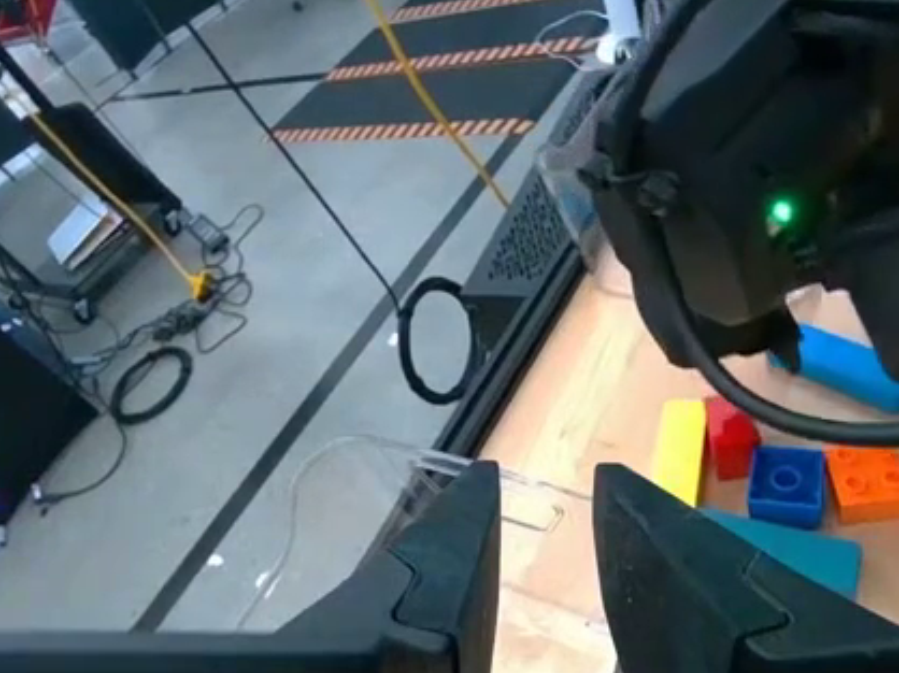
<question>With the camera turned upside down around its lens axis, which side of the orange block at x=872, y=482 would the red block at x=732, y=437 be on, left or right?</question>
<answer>right</answer>
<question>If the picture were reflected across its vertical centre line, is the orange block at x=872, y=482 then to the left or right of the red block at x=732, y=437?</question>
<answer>left</answer>
